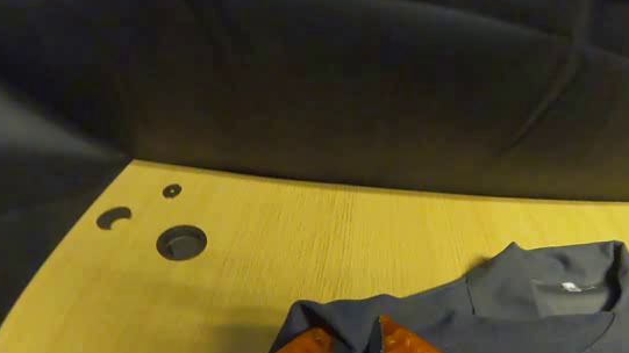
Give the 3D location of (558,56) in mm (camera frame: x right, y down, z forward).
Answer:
(202, -113, 246)

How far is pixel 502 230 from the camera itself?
382mm

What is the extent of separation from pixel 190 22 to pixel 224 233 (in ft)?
0.776

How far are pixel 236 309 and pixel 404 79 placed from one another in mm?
269

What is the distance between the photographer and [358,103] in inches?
12.93

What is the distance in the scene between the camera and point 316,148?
38.7 centimetres

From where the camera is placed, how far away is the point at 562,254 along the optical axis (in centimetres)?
32.8

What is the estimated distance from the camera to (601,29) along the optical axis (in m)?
0.213

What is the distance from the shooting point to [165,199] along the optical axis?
42.0cm

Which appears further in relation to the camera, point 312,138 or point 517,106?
point 312,138

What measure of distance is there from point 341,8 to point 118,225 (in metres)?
0.344

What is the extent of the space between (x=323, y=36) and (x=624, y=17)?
0.256 m

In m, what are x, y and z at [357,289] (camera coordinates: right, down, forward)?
(0.037, 0.118, 0.325)

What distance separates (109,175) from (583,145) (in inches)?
22.90

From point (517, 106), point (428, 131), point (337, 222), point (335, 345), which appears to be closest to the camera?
point (335, 345)

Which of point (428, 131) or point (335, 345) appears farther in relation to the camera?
point (428, 131)

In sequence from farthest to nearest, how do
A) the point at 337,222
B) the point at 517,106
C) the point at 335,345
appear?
the point at 337,222, the point at 517,106, the point at 335,345

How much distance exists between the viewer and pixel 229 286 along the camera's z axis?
0.325 m

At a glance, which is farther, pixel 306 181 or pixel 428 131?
pixel 306 181

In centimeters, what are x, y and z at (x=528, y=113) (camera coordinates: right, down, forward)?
(20.0, -6.6, 30.3)

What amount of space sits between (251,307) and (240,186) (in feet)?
0.595

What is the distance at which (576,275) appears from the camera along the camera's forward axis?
1.000ft

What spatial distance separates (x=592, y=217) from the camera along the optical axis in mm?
386
